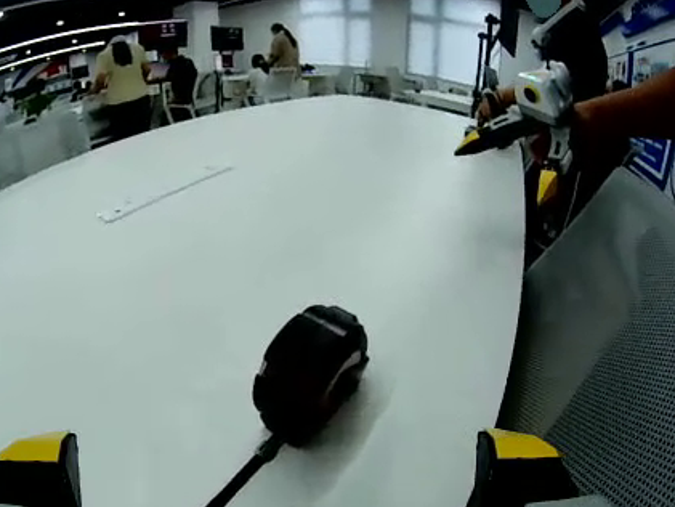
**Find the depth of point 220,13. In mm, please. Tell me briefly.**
The estimated depth of point 220,13 from the camera is 6061 millimetres.

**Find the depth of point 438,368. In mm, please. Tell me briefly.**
The estimated depth of point 438,368 from the camera is 284 millimetres.

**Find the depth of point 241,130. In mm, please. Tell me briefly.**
The estimated depth of point 241,130 from the camera is 995 millimetres.

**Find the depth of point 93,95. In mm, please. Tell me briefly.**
The estimated depth of point 93,95 from the camera is 2417 millimetres.

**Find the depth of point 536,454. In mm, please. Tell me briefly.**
The estimated depth of point 536,454 from the camera is 75 millimetres.

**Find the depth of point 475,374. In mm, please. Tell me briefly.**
The estimated depth of point 475,374 from the camera is 278 millimetres.

